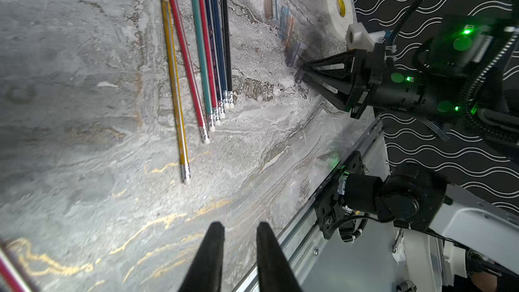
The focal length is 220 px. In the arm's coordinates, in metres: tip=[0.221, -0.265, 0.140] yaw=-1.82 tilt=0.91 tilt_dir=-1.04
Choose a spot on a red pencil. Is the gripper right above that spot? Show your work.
Red pencil: pixel (176, 14)
Where the gripper would land: (143, 189)
Error right in the picture ≈ 0.022 m
Error up in the picture ≈ 0.158 m
Picture right, in the arm's axes = (cos(yaw), sin(yaw)) = (cos(-1.82), sin(-1.82)) = (-0.247, -0.969)
Picture up, in the arm's axes = (-sin(yaw), cos(yaw)) = (0.969, -0.247)
Move = error right × picture right + error up × picture up = 0.022 × (-0.247, -0.969) + 0.158 × (0.969, -0.247) = (0.148, -0.060) m
Goal = tip + move = (0.221, -0.265) + (0.148, -0.060) = (0.369, -0.325) m
Distance to move = √(0.148² + (-0.060)²) = 0.160 m
Lined up (within 0.02 m)? 0.160 ≥ 0.02, so no
